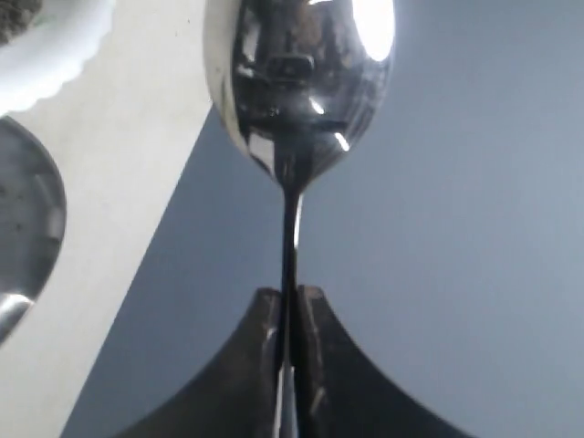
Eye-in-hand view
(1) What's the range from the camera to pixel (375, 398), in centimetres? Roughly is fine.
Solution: 7 centimetres.
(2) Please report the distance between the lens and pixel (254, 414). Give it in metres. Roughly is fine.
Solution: 0.06 metres.
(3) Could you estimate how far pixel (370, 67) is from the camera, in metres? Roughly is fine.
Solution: 0.10 metres.
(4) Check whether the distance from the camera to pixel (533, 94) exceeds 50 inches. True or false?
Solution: False.
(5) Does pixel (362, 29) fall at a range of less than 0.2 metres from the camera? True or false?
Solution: True.
